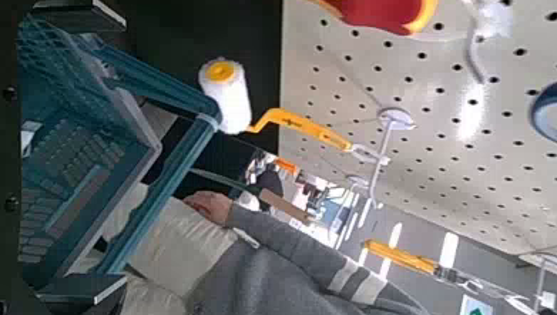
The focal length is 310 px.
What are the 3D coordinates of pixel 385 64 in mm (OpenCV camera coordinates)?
(96, -83, 275)

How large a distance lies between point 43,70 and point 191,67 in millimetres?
173

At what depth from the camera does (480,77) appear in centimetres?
13.4

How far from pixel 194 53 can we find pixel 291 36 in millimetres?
167

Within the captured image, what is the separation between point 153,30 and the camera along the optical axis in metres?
0.402

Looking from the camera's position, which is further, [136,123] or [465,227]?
[465,227]

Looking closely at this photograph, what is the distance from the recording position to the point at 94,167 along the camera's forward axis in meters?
0.367

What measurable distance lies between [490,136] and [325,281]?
0.623m

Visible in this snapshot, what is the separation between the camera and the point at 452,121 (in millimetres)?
296

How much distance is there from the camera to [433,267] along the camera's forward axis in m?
0.414

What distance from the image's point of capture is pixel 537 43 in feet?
0.672

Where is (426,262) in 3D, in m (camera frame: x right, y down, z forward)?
(0.201, 0.143, 0.415)

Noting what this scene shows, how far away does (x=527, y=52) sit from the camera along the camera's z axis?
212mm

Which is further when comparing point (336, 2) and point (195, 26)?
point (195, 26)

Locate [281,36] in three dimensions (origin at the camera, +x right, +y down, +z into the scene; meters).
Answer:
(0.003, -0.124, 0.314)

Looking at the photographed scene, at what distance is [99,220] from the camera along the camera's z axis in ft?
1.066

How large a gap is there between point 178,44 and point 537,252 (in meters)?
0.570

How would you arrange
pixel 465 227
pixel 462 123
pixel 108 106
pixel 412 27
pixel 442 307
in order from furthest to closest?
pixel 442 307 > pixel 465 227 > pixel 108 106 > pixel 462 123 > pixel 412 27

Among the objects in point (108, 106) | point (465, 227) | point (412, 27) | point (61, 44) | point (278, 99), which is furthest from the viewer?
point (465, 227)

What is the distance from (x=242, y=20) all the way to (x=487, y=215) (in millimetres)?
393

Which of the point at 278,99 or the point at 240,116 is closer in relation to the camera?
the point at 240,116

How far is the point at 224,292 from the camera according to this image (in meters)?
0.714

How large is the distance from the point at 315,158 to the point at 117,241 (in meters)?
0.340
